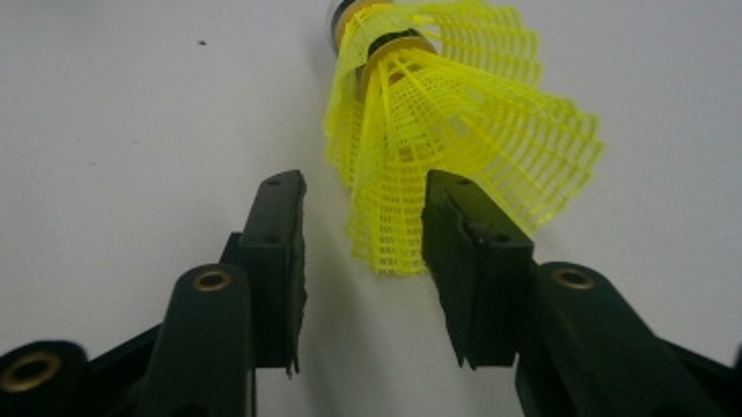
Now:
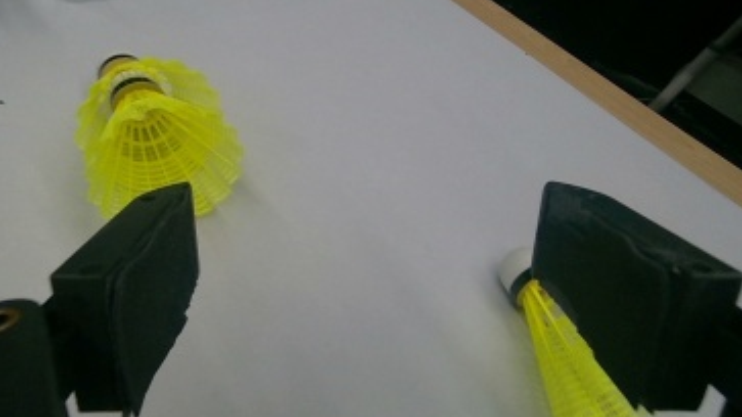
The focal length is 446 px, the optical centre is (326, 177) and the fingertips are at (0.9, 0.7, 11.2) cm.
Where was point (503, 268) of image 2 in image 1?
out of view
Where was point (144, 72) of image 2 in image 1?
[411, 22]
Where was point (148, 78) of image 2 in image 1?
[418, 33]
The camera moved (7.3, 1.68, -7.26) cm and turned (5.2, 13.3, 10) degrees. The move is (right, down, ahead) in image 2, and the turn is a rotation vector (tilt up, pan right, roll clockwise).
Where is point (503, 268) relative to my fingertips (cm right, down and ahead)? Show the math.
Match in image 1: out of view, so can't triangulate
Estimated depth ≈ 22.1 cm
Right of the camera = (x - centre x) * depth / focal length = (503 - 326) * 22.1 / 446 = 8.8 cm
Down from the camera = (y - centre y) * depth / focal length = (268 - 177) * 22.1 / 446 = 4.5 cm
From the fingertips = (right, down, depth) - fingertips = (8.8, 4.5, 22.1) - (0.9, 0.7, 11.2) = (7.9, 3.8, 10.9) cm
Would closing now pinch that exact spot? no
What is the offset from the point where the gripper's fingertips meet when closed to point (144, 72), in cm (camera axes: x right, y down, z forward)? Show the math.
Match in image 1: (411, 22)
Lens distortion: small
With the camera's turn undone = (411, 22) rotated by (-5.2, -13.3, -10) degrees = (282, 64)
Parallax in x = 282 - 144 = 138 px
Pixels from centre = 282 - 326 = -44 px
Depth = (focal length * move right - pixels from centre * move ahead) / parallax = (446 * 7.3 - (-44) * (-7.26)) / 138 = (3255.8 - 319.44) / 138 = 2936.36 / 138 = 21.3 cm
Right of the camera = (x - centre x) * depth / focal length = (144 - 326) * 21.3 / 446 = -8.7 cm
Down from the camera = (y - centre y) * depth / focal length = (72 - 177) * 21.3 / 446 = -5.0 cm
From the fingertips = (right, down, depth) - fingertips = (-8.7, -5.0, 21.3) - (0.9, 0.7, 11.2) = (-9.6, -5.7, 10.1) cm
Would closing now pinch that exact spot? no
